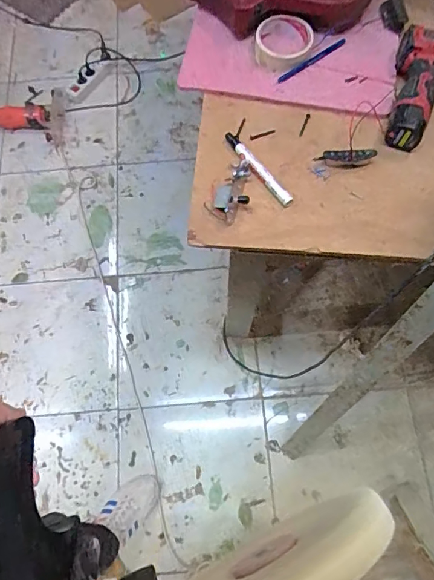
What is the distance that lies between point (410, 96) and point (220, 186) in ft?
0.96

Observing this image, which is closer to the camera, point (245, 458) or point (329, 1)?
point (329, 1)

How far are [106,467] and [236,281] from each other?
63.3 centimetres

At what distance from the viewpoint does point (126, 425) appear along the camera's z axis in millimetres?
1215

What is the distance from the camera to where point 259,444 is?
3.893 ft

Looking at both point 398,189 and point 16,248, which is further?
point 16,248

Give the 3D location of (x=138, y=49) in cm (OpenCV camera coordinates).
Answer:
(-27.5, -84.2, 156.5)

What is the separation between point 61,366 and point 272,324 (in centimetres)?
62.0

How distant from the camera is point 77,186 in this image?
1447 mm

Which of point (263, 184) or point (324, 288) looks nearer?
point (263, 184)

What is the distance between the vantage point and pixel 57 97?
1.47m

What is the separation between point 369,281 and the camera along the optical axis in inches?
51.68

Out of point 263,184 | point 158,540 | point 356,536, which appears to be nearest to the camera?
point 356,536

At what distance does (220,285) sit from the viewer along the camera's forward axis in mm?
1339

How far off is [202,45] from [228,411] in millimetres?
890

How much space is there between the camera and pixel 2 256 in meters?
1.39

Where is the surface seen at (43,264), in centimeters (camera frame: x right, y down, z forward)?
(-53.6, -7.8, 137.9)

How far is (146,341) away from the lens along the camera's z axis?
128.8cm

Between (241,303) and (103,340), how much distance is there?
0.41 metres

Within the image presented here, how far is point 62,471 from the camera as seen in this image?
1.17 m

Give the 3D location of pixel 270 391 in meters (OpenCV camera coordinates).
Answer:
(0.147, 0.278, 1.225)

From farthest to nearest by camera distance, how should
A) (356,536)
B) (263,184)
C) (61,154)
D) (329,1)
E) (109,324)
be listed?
(61,154) → (109,324) → (329,1) → (263,184) → (356,536)

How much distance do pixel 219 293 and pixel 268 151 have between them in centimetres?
71.4
